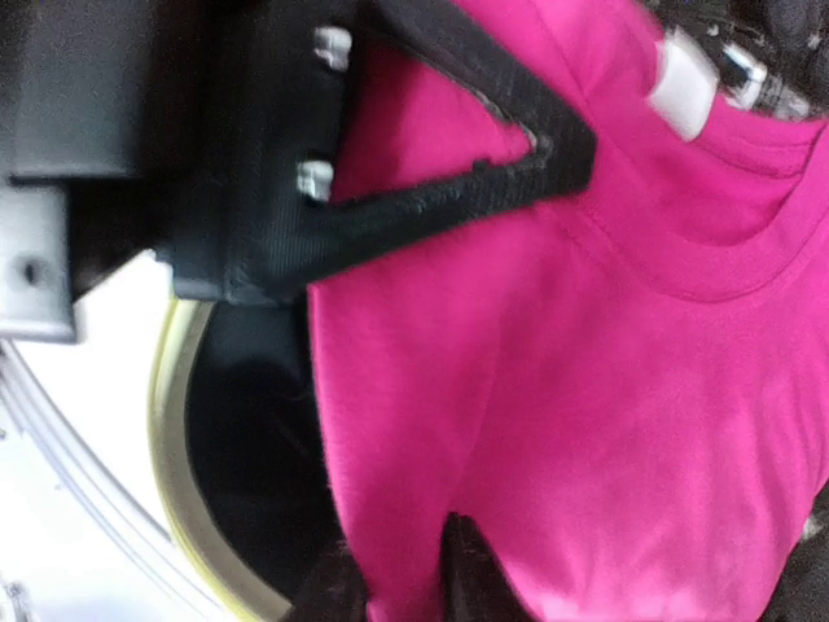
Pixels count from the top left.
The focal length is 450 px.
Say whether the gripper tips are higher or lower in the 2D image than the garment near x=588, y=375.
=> lower
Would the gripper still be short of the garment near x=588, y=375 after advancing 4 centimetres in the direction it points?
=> no
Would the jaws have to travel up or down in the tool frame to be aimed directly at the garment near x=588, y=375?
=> up
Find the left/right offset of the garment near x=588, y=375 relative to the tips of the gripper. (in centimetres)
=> right by 4.8
